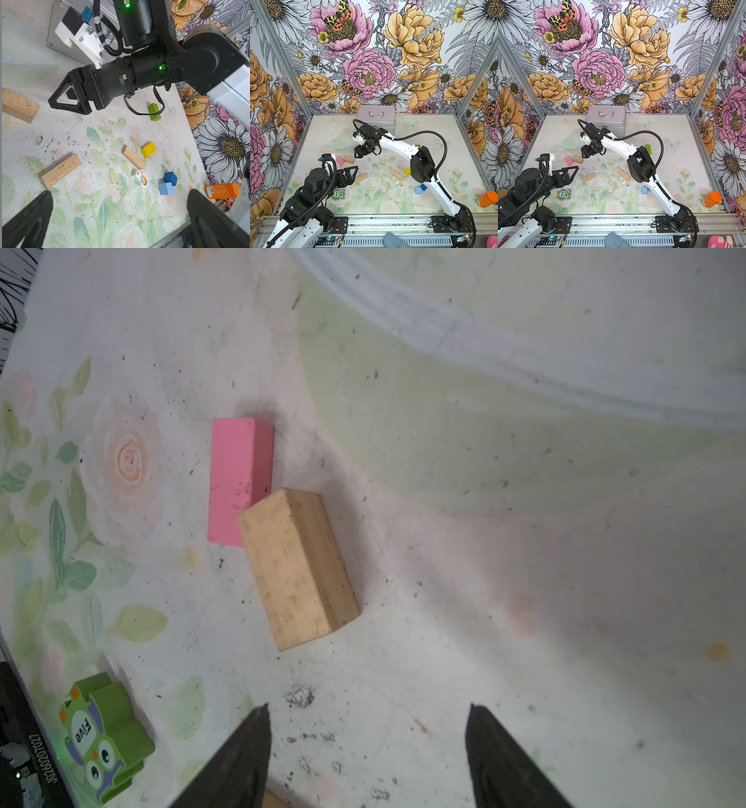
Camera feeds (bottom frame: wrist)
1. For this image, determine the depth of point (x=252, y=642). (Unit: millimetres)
176 mm
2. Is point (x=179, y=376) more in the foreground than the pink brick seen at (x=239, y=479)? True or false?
false
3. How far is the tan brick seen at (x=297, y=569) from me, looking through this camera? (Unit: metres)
0.130 m
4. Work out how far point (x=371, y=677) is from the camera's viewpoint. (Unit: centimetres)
14.8 cm
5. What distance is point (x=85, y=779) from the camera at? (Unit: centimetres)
24.0 cm
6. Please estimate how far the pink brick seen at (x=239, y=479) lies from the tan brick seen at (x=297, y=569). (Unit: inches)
2.4 in
